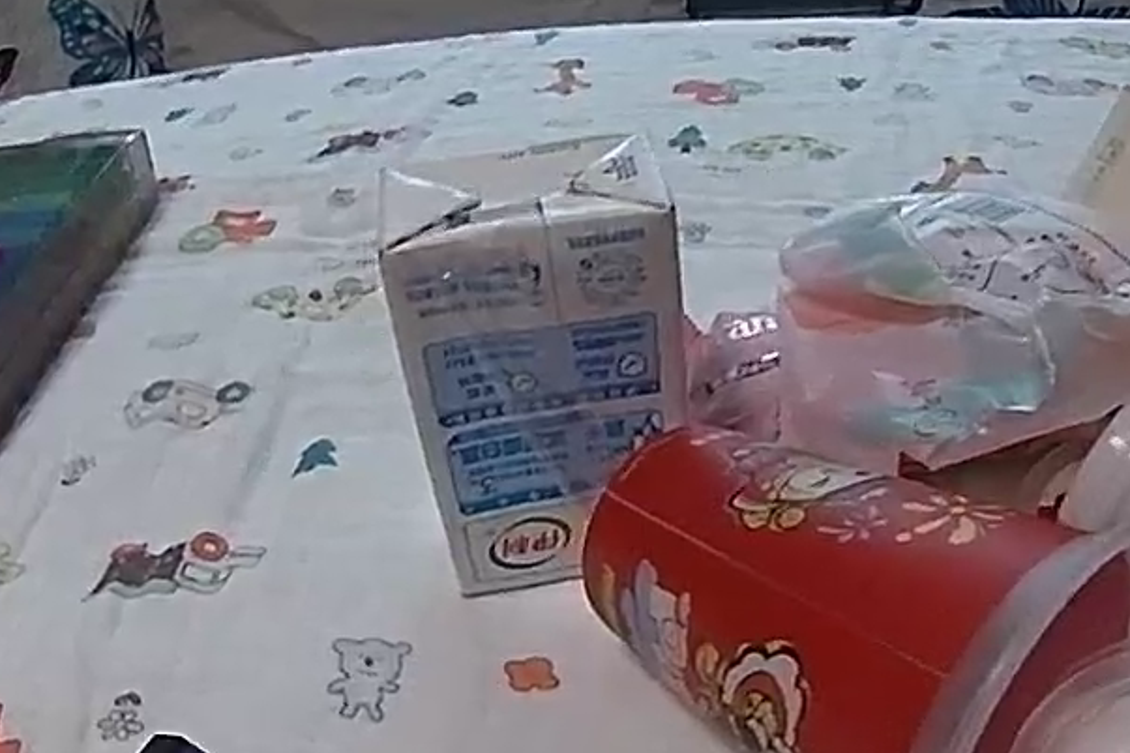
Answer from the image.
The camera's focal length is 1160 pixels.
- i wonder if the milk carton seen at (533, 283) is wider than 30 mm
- Yes.
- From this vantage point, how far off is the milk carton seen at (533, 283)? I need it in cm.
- Roughly 24.1 cm.
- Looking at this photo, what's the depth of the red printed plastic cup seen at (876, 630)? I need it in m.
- Somewhere near 0.194 m.
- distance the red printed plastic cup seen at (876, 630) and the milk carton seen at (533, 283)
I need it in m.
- It comes to 0.103 m.
